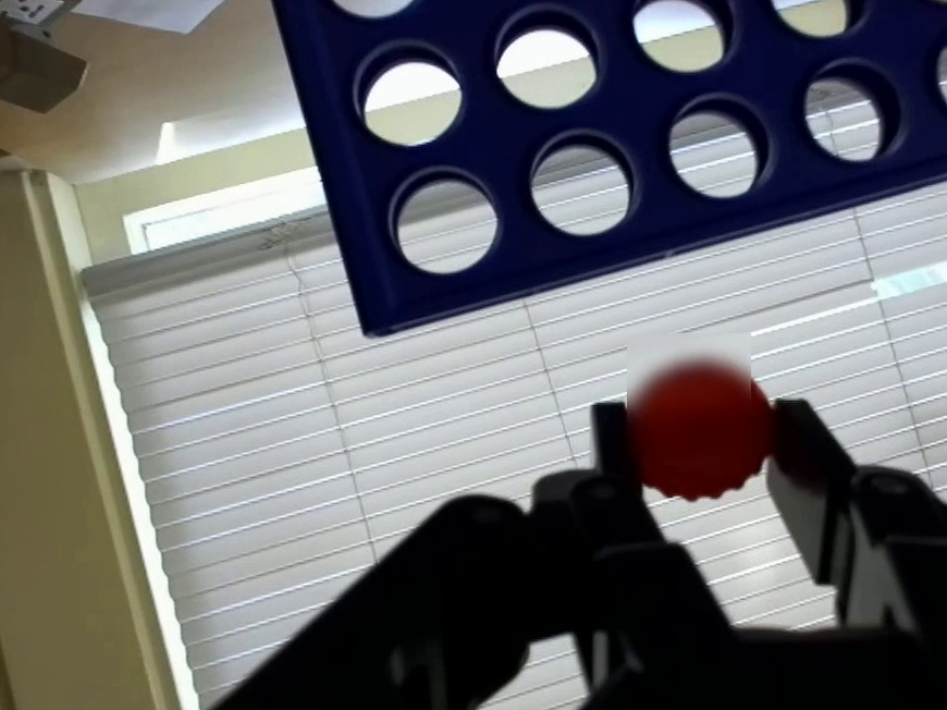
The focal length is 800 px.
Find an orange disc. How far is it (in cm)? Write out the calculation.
Position in the image: (698, 447)
Edge pixels: (628, 431), (772, 419)
Span in the image = sqrt((772 - 628)^2 + (431 - 419)^2) = 144 px
Real span: about 2.9 cm
Distance from the camera = focal length * real span / span in the image = 800 * 2.9 / 144 = 16.1 cm
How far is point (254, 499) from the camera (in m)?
0.703
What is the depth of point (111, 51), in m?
0.488
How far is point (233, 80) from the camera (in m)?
0.568
